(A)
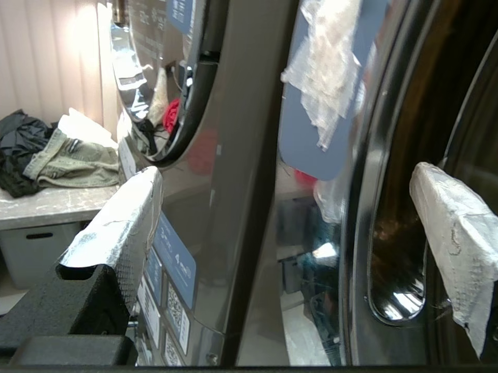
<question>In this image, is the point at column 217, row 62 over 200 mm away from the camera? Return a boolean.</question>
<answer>true</answer>
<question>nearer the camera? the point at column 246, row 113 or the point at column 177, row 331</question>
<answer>Closer: the point at column 246, row 113</answer>
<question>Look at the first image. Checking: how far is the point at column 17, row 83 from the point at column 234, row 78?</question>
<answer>I get 1219 mm.</answer>
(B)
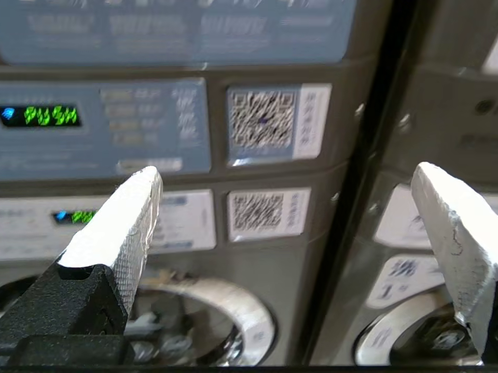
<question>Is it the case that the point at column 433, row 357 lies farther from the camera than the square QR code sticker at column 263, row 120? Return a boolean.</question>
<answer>true</answer>
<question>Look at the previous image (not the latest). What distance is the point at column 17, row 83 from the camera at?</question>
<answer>Around 1192 mm.</answer>
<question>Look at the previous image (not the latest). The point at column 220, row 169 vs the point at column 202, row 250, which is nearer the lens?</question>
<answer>I'd say the point at column 220, row 169.</answer>
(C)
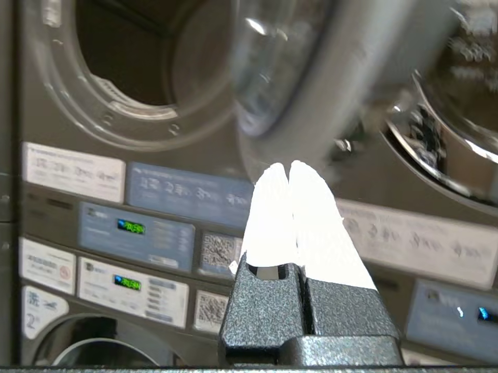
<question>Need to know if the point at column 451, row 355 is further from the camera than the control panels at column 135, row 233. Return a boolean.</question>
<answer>false</answer>
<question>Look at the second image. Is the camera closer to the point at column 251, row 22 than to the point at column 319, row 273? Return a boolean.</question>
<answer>true</answer>
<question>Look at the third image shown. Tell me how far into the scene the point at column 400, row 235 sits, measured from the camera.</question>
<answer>556 mm or so.</answer>
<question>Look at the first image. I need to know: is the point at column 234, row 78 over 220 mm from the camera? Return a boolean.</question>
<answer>true</answer>
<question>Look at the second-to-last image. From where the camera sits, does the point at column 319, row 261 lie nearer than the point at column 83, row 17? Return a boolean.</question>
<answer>false</answer>
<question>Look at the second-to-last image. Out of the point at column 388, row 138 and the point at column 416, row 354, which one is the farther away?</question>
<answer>The farther one is the point at column 416, row 354.</answer>
